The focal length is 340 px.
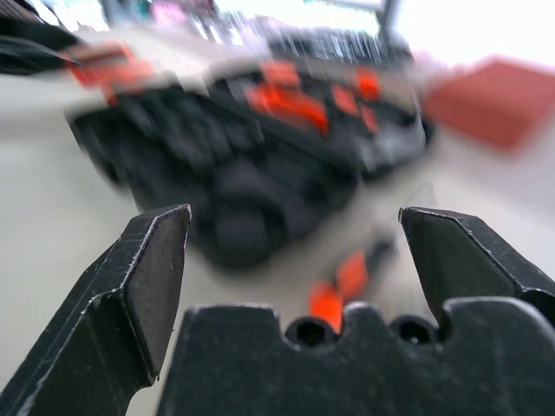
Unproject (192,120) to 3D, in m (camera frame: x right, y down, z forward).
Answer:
(-0.080, -0.080, 0.328)

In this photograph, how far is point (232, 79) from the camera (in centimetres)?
41.1

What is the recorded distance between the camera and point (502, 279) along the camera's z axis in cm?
6.2

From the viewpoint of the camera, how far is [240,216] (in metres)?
0.232

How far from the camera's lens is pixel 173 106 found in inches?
13.67

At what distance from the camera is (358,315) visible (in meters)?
0.052

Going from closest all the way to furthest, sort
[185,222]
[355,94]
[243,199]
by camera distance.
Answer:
[185,222] < [243,199] < [355,94]

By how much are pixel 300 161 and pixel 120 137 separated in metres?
0.166

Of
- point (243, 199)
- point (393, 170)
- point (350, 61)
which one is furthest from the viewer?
point (350, 61)

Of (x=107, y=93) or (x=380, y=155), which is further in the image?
(x=107, y=93)

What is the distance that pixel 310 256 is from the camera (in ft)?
0.763

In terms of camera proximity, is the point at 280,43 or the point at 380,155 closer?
the point at 380,155

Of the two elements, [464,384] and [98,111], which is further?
[98,111]

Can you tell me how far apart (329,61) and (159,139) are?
31.1cm

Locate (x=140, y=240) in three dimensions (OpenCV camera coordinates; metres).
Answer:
(-0.028, 0.007, 0.069)

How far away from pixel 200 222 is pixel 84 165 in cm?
15.5

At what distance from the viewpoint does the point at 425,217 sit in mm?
90

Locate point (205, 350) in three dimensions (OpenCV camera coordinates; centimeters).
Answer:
(-0.9, 2.0, 4.6)

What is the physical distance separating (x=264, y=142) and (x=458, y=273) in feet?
0.822

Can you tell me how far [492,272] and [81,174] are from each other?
0.312 metres

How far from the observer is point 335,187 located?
0.880 ft

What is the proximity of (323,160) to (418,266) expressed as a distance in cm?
20.0

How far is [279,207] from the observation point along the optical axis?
0.235m
